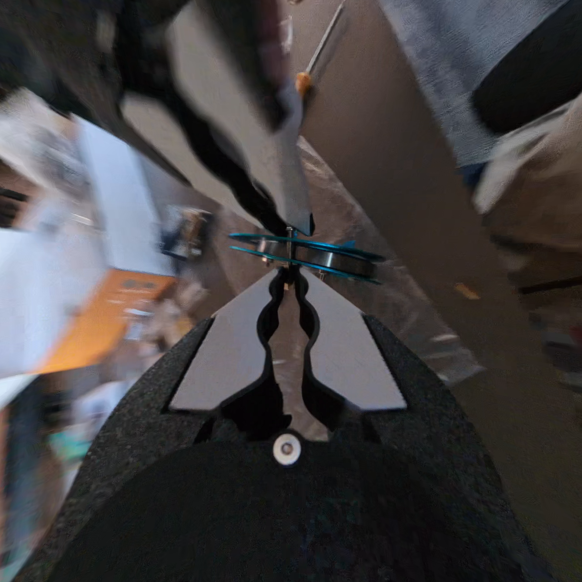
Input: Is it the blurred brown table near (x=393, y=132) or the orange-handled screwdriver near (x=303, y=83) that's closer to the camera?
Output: The blurred brown table
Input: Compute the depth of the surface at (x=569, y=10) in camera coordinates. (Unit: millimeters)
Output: 226 millimeters
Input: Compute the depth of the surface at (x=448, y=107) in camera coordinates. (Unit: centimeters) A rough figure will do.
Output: 82 centimeters
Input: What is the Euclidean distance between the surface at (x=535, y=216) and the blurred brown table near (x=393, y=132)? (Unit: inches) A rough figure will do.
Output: 6 inches
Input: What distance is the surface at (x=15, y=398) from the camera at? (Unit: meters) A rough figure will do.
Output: 0.91 meters
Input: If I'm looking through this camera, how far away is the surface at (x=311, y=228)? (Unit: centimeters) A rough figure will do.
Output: 15 centimeters
